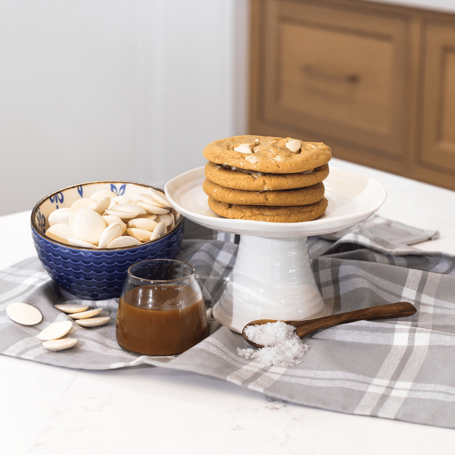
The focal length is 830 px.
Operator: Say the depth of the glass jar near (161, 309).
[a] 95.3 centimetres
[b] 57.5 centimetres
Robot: [b] 57.5 centimetres
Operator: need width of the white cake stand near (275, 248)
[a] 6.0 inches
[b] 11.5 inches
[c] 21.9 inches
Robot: [a] 6.0 inches
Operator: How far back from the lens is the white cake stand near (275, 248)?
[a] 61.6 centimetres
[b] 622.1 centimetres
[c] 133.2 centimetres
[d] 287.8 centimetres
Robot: [a] 61.6 centimetres
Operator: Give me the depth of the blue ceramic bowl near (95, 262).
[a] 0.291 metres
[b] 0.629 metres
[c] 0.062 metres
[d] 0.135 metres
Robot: [b] 0.629 metres
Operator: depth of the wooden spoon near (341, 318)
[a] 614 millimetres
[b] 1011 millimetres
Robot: [a] 614 millimetres
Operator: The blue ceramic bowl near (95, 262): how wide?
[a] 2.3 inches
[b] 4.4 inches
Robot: [b] 4.4 inches
